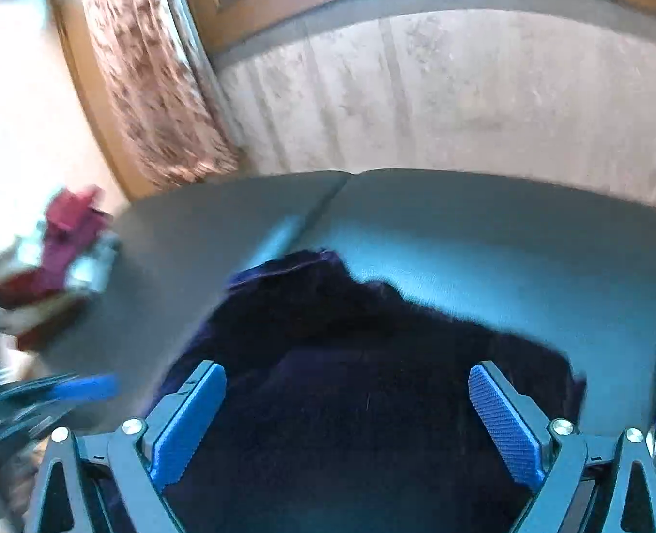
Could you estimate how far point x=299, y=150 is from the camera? about 71.0 centimetres
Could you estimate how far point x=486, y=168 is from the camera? about 50.1 centimetres
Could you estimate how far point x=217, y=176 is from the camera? about 71.2 centimetres
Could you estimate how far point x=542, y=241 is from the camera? about 23.3 centimetres
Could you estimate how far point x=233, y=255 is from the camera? about 37.8 centimetres
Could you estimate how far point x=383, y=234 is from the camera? about 31.3 centimetres
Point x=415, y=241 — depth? about 29.0 centimetres
